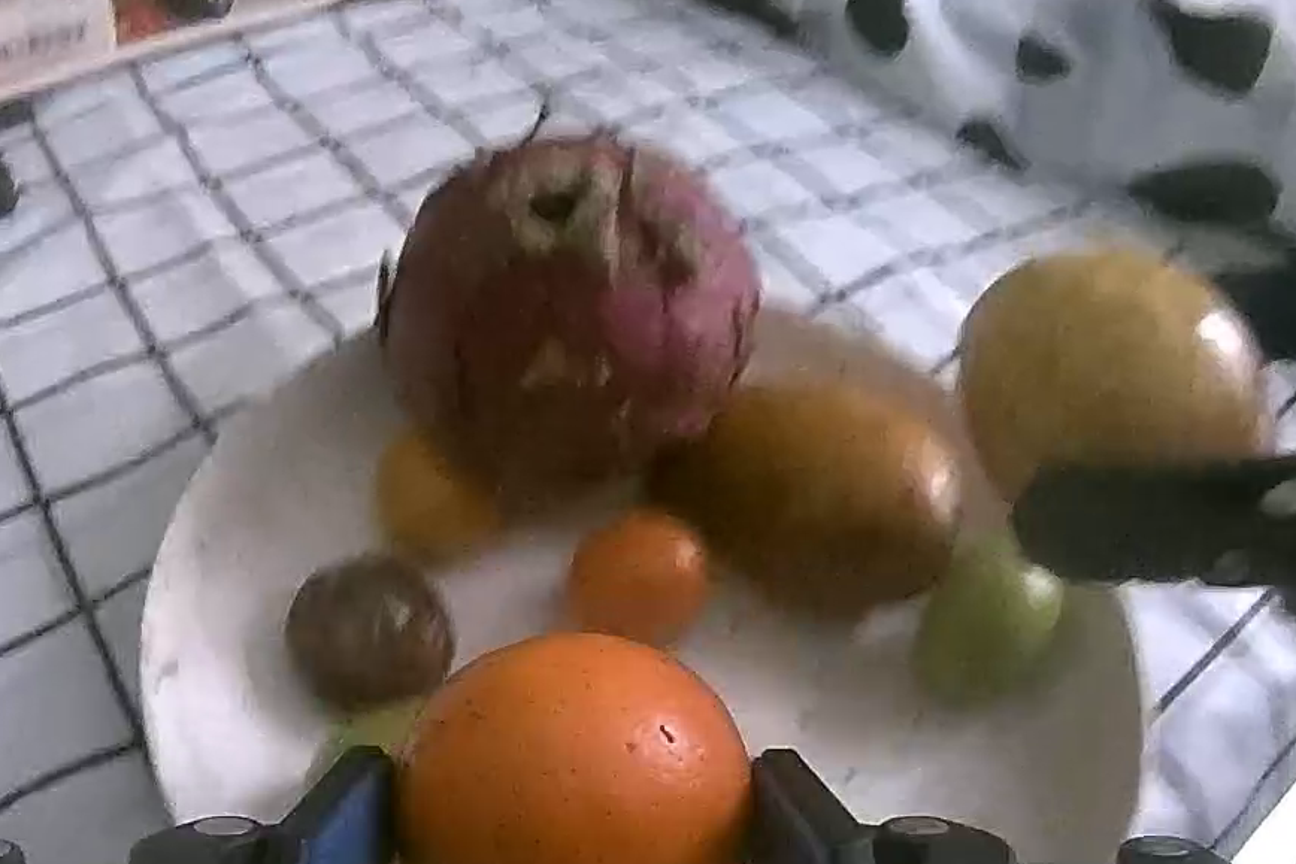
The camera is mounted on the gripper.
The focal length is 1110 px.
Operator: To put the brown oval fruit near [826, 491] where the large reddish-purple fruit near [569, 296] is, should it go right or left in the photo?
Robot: left
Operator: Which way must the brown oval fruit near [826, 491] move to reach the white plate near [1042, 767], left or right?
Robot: right
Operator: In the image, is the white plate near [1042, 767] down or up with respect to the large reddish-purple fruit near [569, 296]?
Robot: down
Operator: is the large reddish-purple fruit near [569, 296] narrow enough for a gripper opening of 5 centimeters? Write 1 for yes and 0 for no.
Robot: 0
